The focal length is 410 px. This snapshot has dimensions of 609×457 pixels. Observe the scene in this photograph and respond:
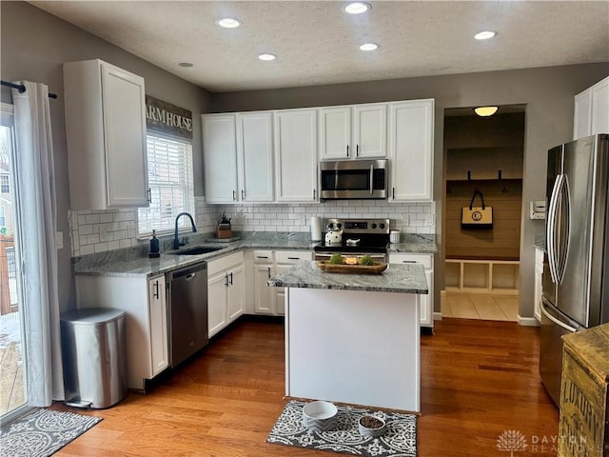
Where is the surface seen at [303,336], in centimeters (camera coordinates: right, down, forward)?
(-1, 73, 276)

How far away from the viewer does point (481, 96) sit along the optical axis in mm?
4312

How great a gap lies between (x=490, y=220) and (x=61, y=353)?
5621mm

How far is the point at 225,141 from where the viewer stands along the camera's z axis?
187 inches

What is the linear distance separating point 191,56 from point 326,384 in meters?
3.02

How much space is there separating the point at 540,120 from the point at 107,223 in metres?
4.29

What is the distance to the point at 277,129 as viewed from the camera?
4.58m

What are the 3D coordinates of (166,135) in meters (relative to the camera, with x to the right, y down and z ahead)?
(-1.41, -0.94, 4.14)

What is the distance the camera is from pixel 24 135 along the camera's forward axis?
2520 mm

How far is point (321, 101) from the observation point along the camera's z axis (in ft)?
15.6

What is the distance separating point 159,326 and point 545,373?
2.83 meters

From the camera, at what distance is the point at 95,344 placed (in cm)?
270

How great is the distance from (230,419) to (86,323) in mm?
1146

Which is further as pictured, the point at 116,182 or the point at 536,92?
the point at 536,92

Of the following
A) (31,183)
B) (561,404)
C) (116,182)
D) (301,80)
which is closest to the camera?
(561,404)

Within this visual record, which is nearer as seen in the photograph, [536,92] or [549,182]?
[549,182]

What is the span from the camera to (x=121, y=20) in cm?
291

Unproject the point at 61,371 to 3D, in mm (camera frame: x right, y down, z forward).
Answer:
(-1603, 944, 2684)

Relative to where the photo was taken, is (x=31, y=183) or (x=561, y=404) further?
(x=31, y=183)

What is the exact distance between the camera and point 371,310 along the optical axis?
8.64 ft

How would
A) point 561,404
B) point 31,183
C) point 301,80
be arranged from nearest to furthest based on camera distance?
point 561,404 → point 31,183 → point 301,80

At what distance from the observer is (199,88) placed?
4781 millimetres

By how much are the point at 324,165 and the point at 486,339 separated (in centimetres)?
242
